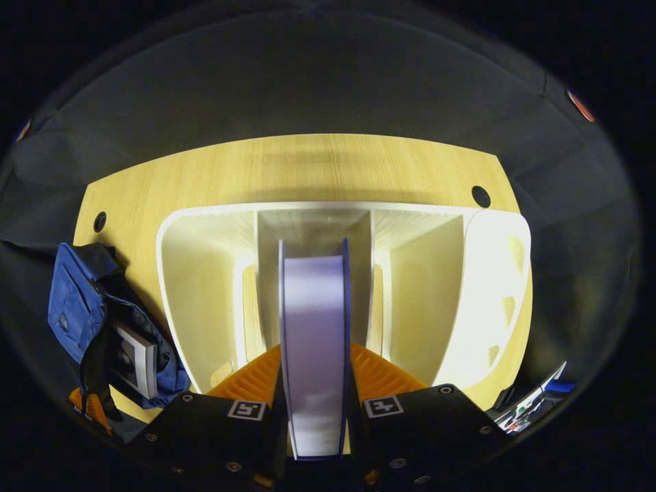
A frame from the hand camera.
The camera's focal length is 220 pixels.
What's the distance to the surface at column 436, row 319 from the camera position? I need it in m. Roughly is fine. It's 0.19 meters away.
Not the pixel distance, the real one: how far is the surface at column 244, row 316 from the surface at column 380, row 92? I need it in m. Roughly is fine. The distance is about 0.43 meters.
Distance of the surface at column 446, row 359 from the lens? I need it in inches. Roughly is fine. I'd say 6 inches.
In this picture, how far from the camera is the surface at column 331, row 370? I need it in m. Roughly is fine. It's 0.11 meters away.
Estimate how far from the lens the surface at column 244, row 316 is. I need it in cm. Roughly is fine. Roughly 30 centimeters from the viewpoint.
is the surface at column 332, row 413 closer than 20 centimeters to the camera Yes.
